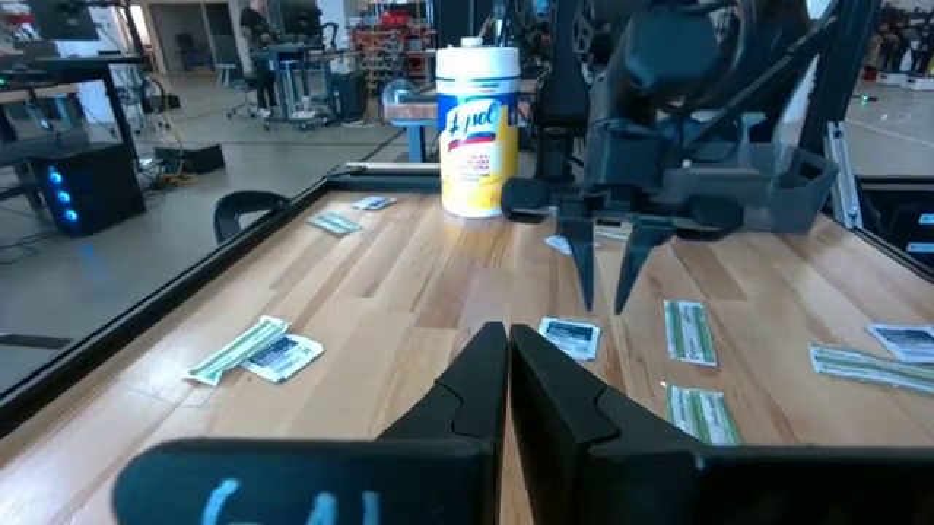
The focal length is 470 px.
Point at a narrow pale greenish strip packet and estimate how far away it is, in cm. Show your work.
Position in the image: (698, 414)
Edges: (669, 411), (732, 420)
Size in pixels = sqrt((732 - 669)^2 + (420 - 411)^2) = 64 px
True size ≈ 4.0 cm
Distance = focal length * true size / size in pixels = 470 * 4.0 / 64 = 29.4 cm
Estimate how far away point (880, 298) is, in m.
0.44
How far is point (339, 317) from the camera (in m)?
0.43
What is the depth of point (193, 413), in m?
0.33
